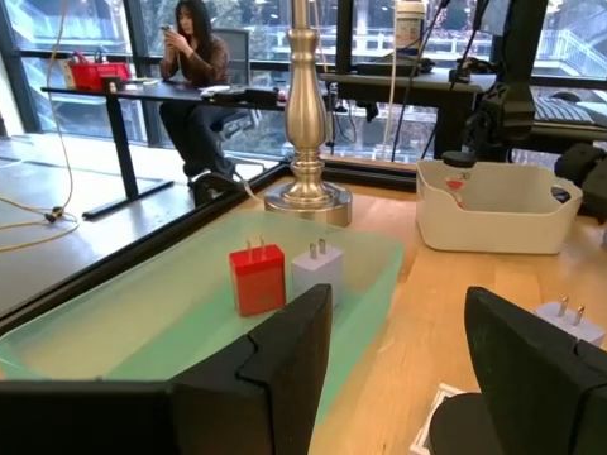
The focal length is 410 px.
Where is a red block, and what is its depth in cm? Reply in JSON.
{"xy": [258, 263], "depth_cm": 37.0}
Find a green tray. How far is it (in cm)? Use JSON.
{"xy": [132, 333], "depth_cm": 33.9}
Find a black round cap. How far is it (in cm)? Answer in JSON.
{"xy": [454, 158], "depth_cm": 58.5}
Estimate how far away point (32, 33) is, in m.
3.507
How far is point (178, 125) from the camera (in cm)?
278.7
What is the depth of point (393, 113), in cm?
114.2
